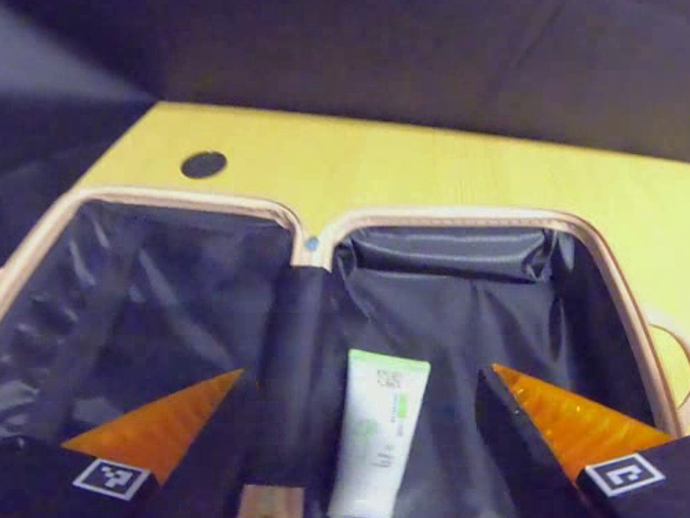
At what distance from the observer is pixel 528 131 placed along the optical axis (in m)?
0.507

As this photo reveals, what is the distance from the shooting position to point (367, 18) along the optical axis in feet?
1.221

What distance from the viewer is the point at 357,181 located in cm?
48.7

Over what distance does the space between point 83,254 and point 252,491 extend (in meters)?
0.246

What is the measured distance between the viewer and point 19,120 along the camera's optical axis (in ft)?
1.526

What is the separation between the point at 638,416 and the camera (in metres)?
0.233

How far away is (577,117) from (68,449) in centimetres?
57.9

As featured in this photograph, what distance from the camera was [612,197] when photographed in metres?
0.470

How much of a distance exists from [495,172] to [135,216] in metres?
0.401

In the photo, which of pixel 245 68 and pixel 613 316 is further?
pixel 245 68

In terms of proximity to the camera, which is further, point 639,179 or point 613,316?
point 639,179

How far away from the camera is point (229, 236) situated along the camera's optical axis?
1.158 feet

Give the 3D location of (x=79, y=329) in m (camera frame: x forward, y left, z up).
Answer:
(0.279, 0.192, -0.068)

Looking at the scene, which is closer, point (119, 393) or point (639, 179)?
point (119, 393)

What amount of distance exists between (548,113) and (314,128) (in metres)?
0.303

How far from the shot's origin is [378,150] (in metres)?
0.522

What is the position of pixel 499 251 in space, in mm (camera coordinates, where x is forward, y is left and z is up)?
(357, -129, 4)

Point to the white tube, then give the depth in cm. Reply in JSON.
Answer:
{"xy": [378, 438], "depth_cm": 26.8}
